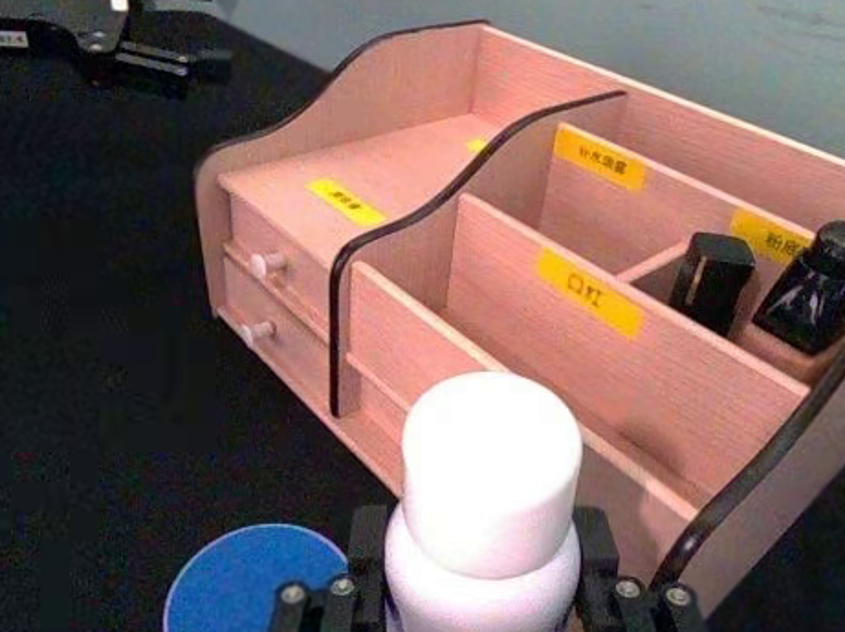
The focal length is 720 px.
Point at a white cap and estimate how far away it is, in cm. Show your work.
Location: (490, 438)
Opposite edges: (492, 372), (492, 577)
Size in pixels = 577 - 372 = 205 px
Real size ≈ 3.7 cm
Depth = focal length × real size / size in pixels = 720 × 3.7 / 205 = 13.0 cm
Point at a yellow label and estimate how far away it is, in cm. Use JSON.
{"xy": [570, 279], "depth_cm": 27.6}
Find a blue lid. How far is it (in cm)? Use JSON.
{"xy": [220, 598], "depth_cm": 20.4}
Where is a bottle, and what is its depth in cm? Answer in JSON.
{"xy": [481, 535], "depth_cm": 12.3}
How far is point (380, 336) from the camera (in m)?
0.288
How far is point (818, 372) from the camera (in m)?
0.235
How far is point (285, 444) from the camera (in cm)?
32.7
